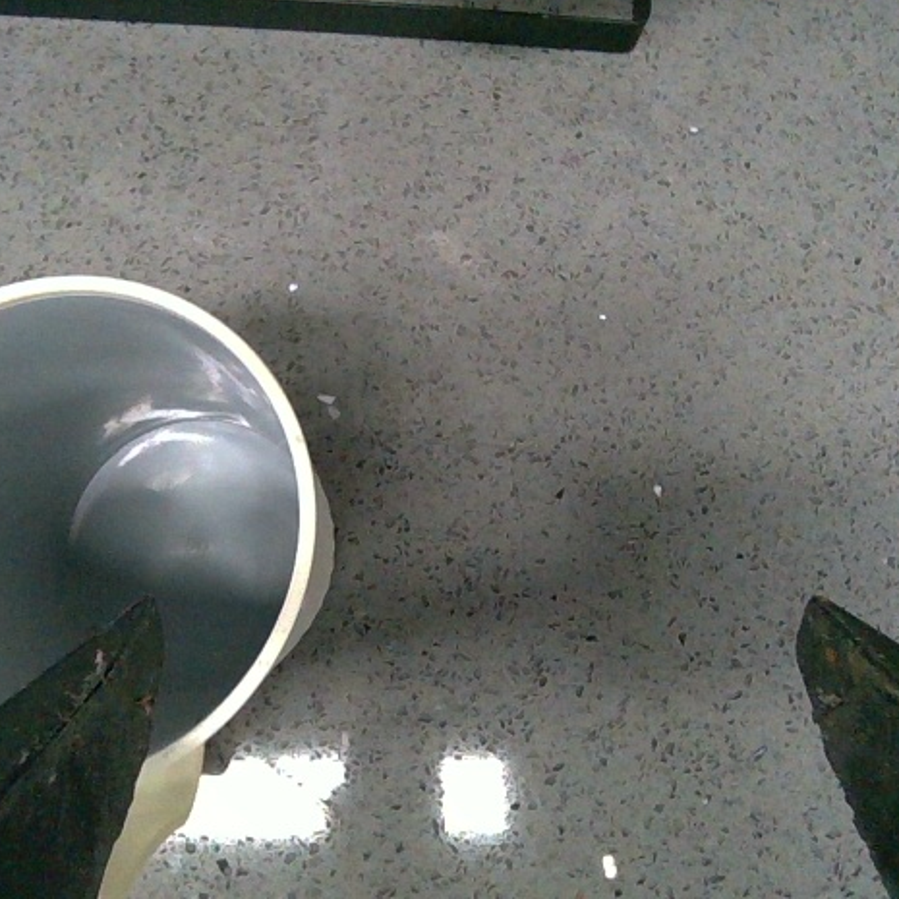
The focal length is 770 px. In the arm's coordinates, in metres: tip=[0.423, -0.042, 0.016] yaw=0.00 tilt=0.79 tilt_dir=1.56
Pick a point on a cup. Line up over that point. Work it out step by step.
Cup: pixel (53, 534)
Going straight down, the gripper lands at: (423, 638)
Gap right in the image ≈ -0.098 m
Gap up in the image ≈ 0.024 m
Image right, in the arm's axes = (cos(yaw), sin(yaw)) = (cos(0.00), sin(0.00)) = (1.000, 0.000)
Image up, in the arm's axes = (-sin(yaw), cos(yaw)) = (0.000, 1.000)
Move = gap right * image right + gap up * image up = -0.098 * (1.000, 0.000) + 0.024 * (0.000, 1.000) = (-0.098, 0.024) m
Target = tip + move = (0.423, -0.042) + (-0.098, 0.024) = (0.325, -0.018) m
Distance to move = sqrt((-0.098)^2 + 0.024^2) = 0.101 m
Already lined up (within 0.02 m)? 0.101 >= 0.02, so no
